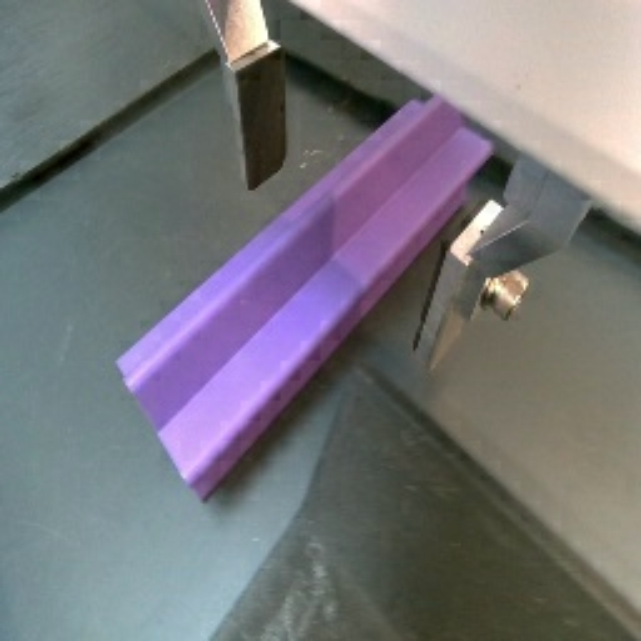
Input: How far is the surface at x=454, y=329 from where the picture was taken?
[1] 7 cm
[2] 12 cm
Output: 2
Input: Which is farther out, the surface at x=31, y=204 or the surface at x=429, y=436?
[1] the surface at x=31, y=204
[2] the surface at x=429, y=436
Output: 1
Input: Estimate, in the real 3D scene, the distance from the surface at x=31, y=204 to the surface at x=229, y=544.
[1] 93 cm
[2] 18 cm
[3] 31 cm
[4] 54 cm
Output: 2
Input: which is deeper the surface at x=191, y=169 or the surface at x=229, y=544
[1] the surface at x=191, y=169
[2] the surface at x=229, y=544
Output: 1
